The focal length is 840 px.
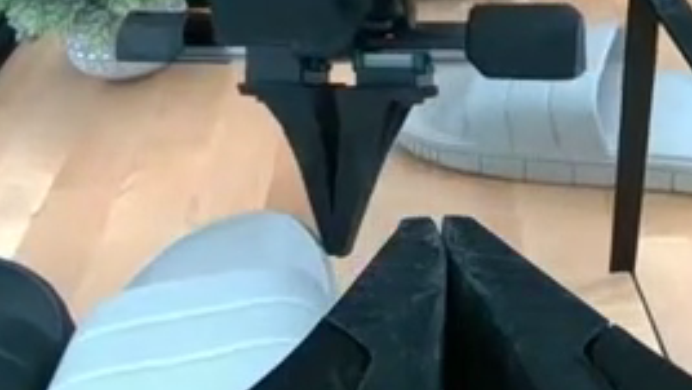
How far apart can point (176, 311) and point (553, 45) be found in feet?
0.56

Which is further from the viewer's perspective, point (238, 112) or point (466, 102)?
point (238, 112)

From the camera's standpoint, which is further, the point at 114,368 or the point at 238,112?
the point at 238,112

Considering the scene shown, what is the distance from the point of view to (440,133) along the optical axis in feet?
1.59

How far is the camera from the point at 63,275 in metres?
0.47

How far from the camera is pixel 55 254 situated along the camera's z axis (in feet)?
1.58

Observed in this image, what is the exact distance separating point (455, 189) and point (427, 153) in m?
0.03

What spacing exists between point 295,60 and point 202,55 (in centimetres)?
5.0

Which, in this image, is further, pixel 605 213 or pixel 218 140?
pixel 218 140

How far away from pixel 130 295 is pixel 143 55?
3.92 inches

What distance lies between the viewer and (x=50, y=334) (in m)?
0.33

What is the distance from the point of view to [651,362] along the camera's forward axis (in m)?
0.07

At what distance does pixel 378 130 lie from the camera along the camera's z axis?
1.116ft

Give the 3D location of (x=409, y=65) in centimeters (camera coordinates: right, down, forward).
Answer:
(2.5, -5.1, 32.7)

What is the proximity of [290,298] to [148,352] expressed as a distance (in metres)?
0.06

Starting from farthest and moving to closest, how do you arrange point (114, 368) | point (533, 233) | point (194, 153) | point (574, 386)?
point (194, 153), point (533, 233), point (114, 368), point (574, 386)

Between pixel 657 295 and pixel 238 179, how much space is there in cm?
24.7

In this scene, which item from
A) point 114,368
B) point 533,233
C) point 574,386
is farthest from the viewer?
point 533,233

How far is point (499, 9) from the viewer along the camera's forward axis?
307 mm

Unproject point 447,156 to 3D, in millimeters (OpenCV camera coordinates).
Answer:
(59, -23, 484)

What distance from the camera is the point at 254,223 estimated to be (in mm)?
382

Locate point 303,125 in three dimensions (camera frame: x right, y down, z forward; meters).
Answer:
(-0.017, -0.029, 0.342)

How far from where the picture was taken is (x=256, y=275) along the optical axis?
1.094ft
